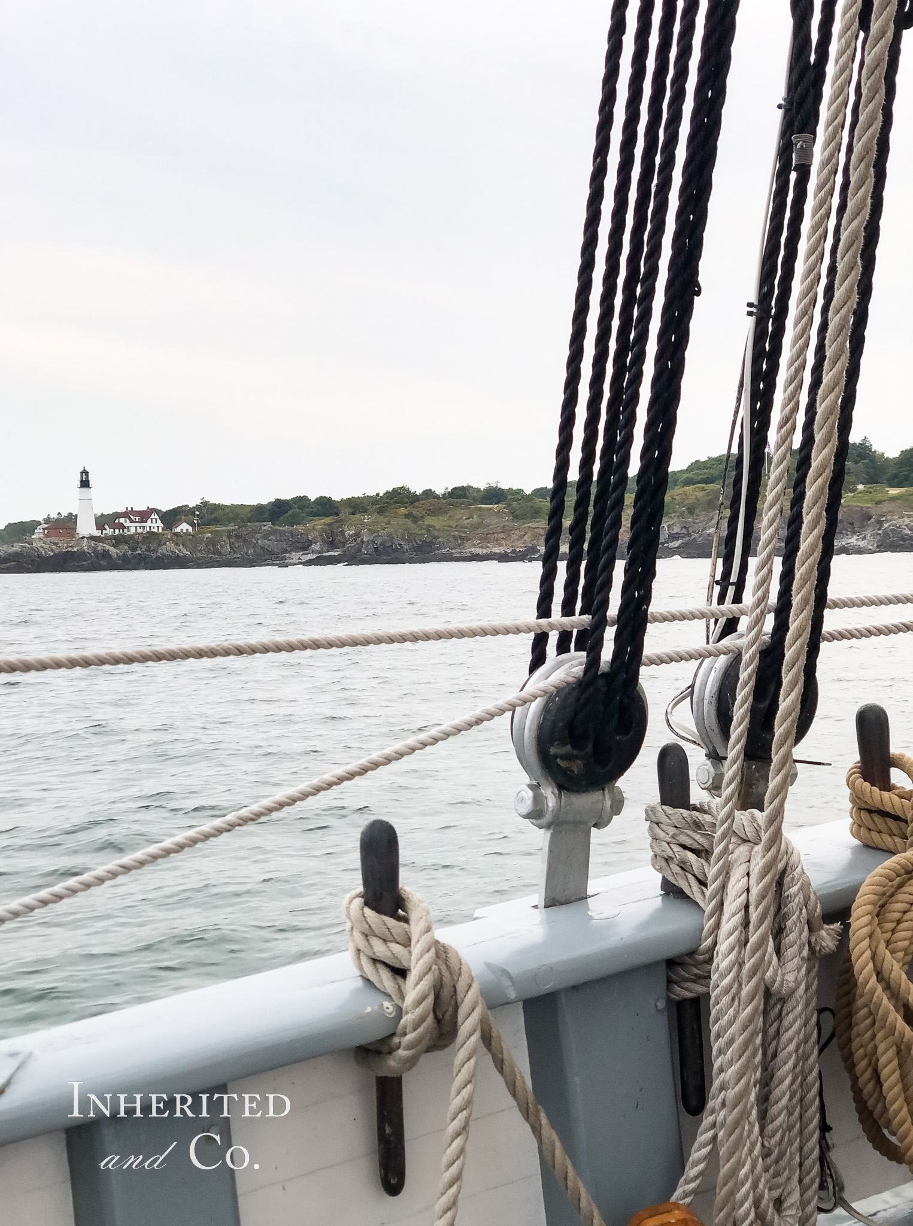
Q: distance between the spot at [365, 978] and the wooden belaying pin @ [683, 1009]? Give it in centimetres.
41.2 centimetres
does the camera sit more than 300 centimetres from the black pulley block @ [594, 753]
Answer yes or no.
no
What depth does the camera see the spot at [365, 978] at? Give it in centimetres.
It's roughly 152.5 centimetres from the lens.
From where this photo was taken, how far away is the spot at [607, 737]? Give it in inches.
The spot at [607, 737] sits about 66.3 inches away.
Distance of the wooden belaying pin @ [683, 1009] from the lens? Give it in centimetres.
Somewhere near 171.3 centimetres.
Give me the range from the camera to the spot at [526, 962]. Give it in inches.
Maybe 62.7 inches.
